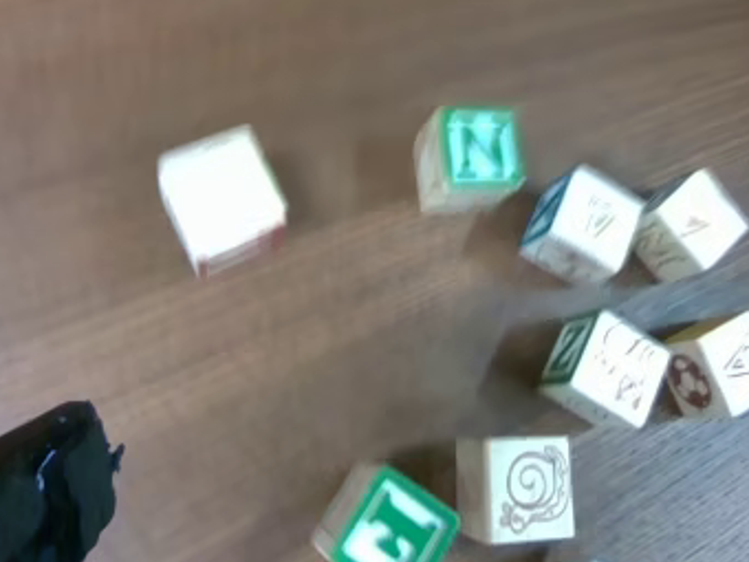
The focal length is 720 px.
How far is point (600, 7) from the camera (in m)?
0.33
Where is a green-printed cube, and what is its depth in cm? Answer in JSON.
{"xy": [468, 150], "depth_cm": 25.3}
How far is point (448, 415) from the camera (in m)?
0.25
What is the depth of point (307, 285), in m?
0.25
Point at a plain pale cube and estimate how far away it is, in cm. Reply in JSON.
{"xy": [223, 199], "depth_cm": 22.2}
